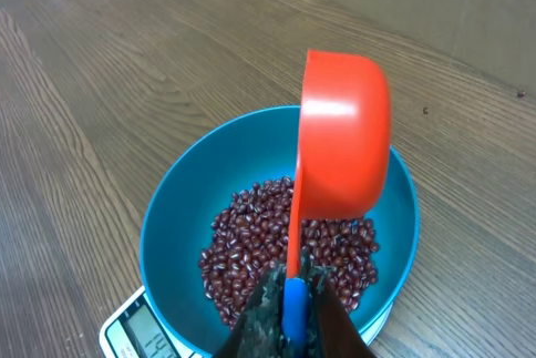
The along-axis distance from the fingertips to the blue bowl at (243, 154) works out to 7.2 in.
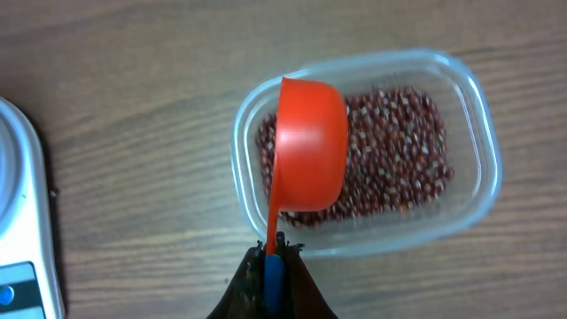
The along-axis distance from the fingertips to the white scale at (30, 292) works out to 3.7 in.
